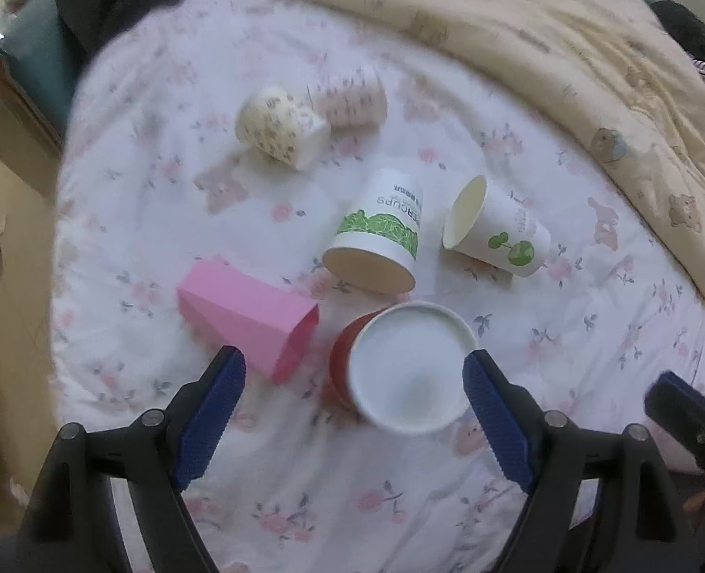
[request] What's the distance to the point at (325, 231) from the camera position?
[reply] The range from the camera to the point at (325, 231) is 27.9 cm.
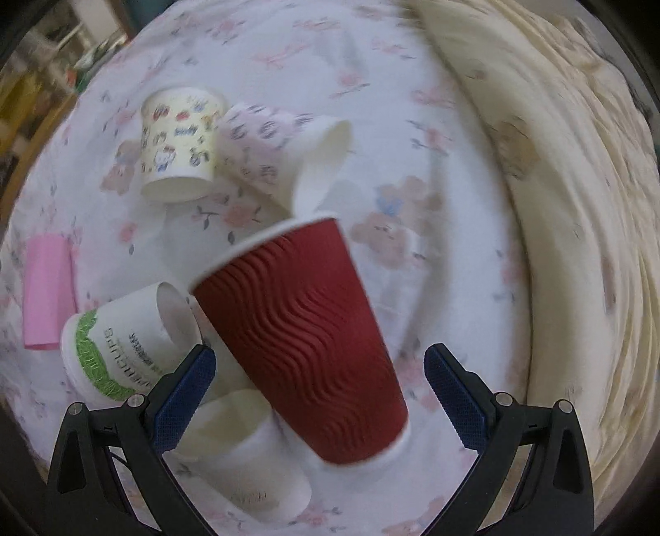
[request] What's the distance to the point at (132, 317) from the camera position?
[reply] The range from the camera to the point at (132, 317) is 10.7 cm.
